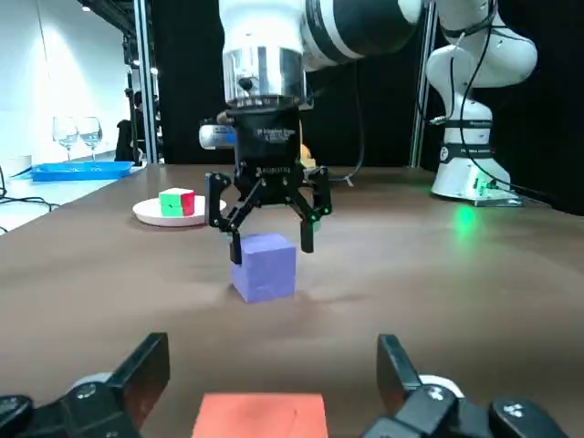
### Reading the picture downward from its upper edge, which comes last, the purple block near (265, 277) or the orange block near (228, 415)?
The orange block

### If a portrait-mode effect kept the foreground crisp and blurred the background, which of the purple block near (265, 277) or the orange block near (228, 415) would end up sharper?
The orange block

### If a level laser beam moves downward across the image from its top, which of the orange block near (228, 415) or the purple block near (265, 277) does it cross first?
The purple block

